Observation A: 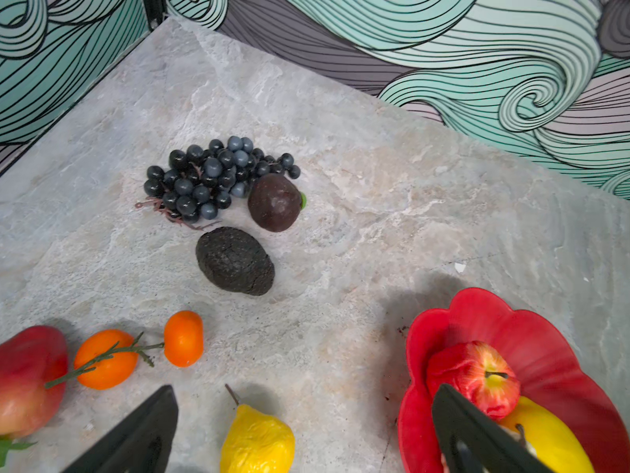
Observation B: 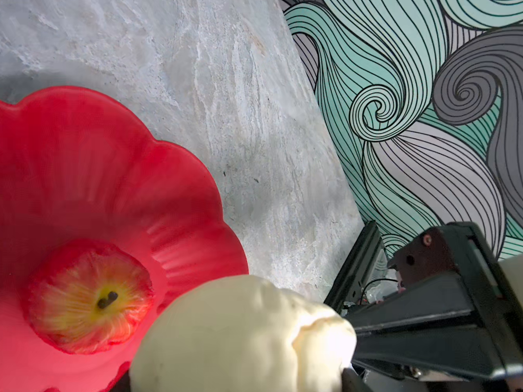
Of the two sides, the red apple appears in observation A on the right.
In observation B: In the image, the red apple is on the left.
